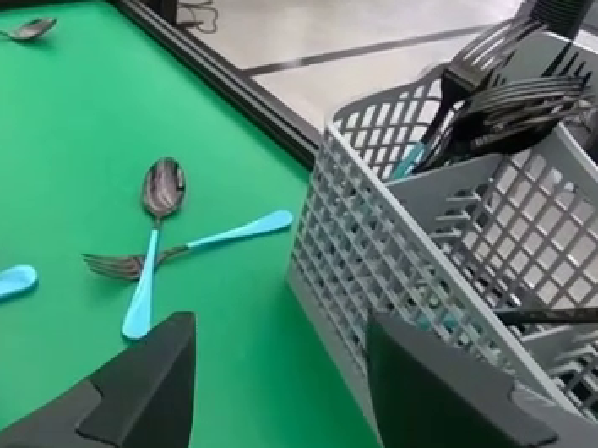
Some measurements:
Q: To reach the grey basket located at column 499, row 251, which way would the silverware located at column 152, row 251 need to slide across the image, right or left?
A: Right
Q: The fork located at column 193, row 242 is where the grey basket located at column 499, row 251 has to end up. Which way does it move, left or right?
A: Left
